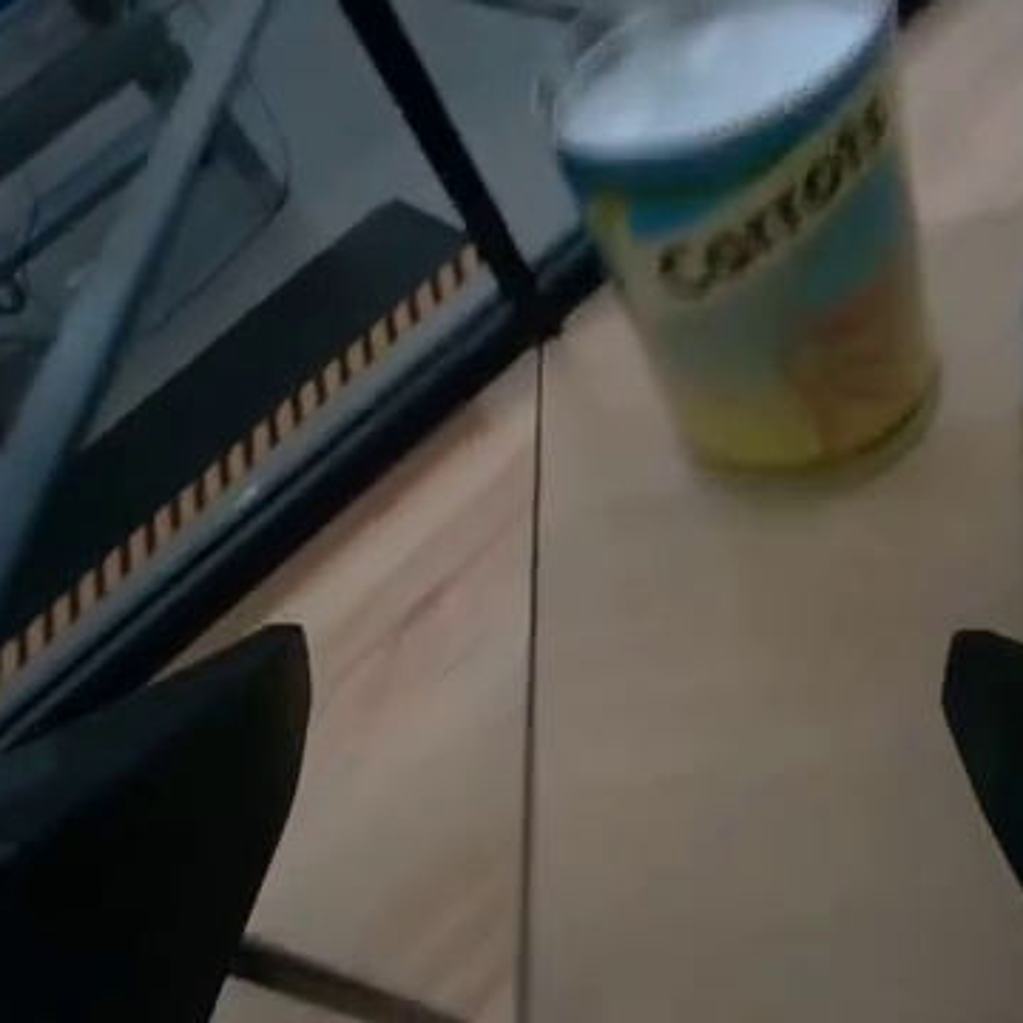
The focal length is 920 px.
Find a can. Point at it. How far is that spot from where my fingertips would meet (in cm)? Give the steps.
Where the fingertips would meet: at (648, 681), depth ≈ 11.0 cm
Can: at (717, 100), depth ≈ 16.6 cm
Ahead = object depth − fingertip depth = 16.6 − 11.0 = 5.6 cm
Right of the fingertips ≈ 1.8 cm
Down from the fingertips ≈ -9.5 cm
Straight-line distance = √(ahead² + right² + down²) = √(5.6² + 1.8² + (-9.5)²) = 11.2 cm
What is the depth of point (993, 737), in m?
0.099
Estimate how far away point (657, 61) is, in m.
0.181
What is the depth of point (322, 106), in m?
2.683
